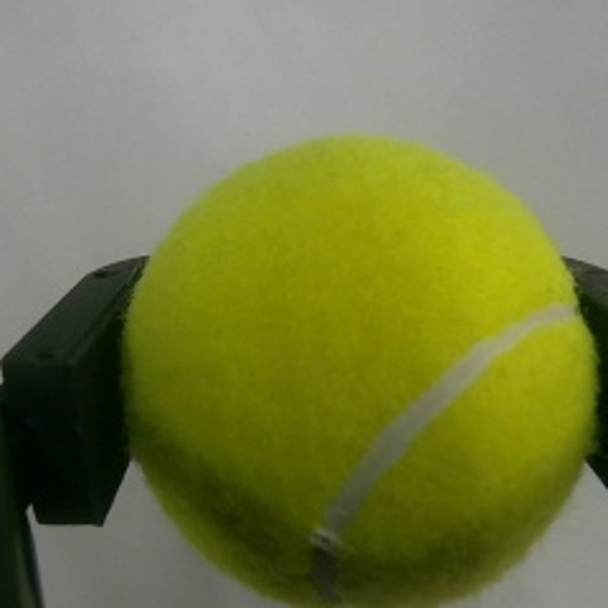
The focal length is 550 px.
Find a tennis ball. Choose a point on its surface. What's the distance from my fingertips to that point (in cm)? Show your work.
Where the fingertips would meet: pixel (346, 346), depth ≈ 11.2 cm
Tennis ball: pixel (358, 383), depth ≈ 6.3 cm
Forward = object depth - fingertip depth = 6.3 - 11.2 = -4.9 cm
Right of the fingertips ≈ -0.3 cm
Down from the fingertips ≈ 0.1 cm
Total distance = sqrt(forward^2 + right^2 + down^2) = sqrt((-4.9)^2 + (-0.3)^2 + 0.1^2) = 4.9 cm
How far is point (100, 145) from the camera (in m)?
0.17
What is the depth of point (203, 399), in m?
0.07
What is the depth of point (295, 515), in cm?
6.5
